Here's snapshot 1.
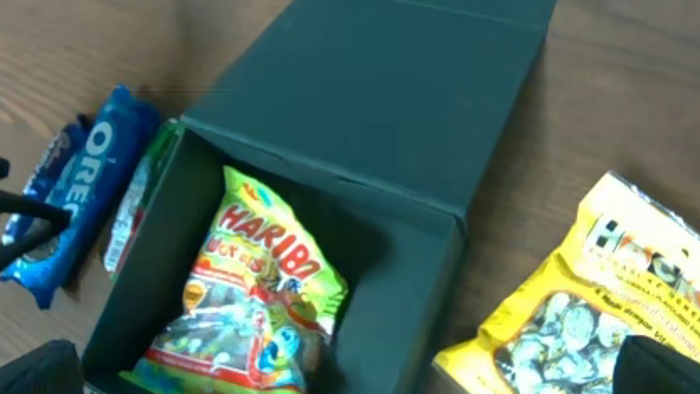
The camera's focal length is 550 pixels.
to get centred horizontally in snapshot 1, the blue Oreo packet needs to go right.
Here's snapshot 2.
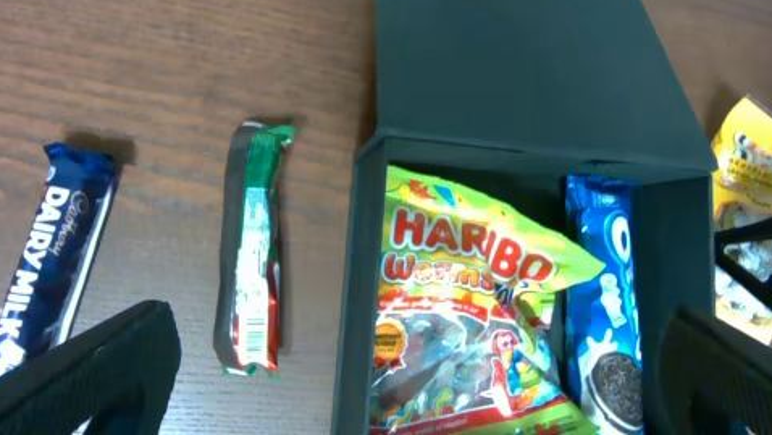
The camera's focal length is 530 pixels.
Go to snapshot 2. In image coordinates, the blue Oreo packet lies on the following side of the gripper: right.
